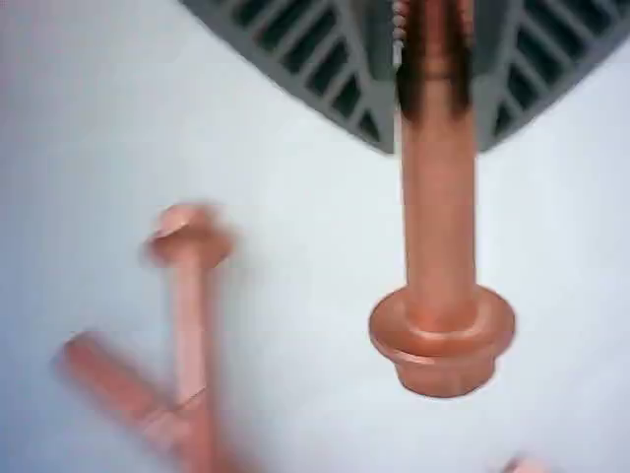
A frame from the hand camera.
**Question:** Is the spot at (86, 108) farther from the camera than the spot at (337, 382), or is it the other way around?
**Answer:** the spot at (337, 382)

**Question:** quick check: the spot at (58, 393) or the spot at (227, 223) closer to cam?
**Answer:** the spot at (227, 223)

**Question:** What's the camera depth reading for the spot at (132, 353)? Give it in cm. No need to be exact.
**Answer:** 26 centimetres

